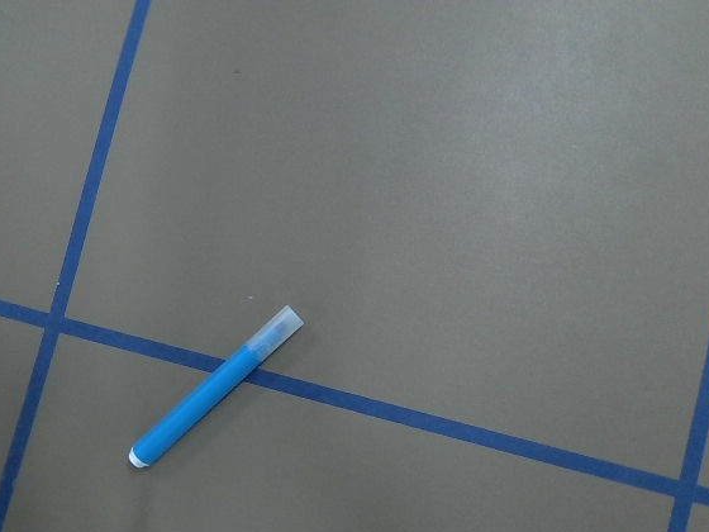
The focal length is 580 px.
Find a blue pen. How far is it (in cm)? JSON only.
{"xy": [213, 392], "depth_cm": 34.9}
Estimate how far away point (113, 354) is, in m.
0.367
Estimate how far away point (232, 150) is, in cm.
37.4
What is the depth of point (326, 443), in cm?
35.3
